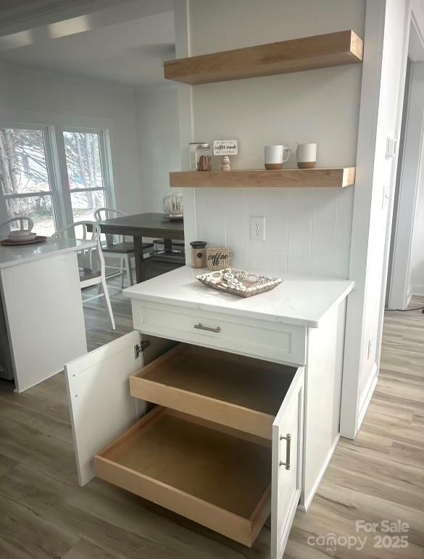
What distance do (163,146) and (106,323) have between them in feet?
9.66

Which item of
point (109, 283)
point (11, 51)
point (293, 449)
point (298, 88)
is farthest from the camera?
point (109, 283)

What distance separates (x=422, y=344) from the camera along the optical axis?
3.02 metres

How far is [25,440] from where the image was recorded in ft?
6.90

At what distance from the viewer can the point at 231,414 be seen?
1.50m

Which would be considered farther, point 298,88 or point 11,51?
point 11,51

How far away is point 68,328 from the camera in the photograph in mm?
2834

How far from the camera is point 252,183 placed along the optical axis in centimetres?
172

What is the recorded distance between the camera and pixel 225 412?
4.98ft

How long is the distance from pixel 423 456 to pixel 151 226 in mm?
2484

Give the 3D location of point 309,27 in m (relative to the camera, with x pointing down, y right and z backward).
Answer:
(-0.99, 0.38, -1.67)

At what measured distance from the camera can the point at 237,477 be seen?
1618 millimetres

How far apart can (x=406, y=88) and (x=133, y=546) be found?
3.61 metres

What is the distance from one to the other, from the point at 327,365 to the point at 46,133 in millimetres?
4222

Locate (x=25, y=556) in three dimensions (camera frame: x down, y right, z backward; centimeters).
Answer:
(96, -65, -147)

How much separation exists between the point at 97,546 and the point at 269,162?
5.13 ft

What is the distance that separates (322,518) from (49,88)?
473cm

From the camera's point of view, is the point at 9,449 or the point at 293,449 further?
the point at 9,449

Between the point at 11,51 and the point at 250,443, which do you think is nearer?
the point at 250,443

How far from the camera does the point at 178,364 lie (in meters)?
1.97

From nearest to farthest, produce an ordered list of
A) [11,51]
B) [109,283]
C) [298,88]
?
[298,88] → [11,51] → [109,283]

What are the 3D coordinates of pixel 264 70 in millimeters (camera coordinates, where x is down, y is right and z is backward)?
(-838, 212, -1708)

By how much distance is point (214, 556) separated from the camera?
144cm
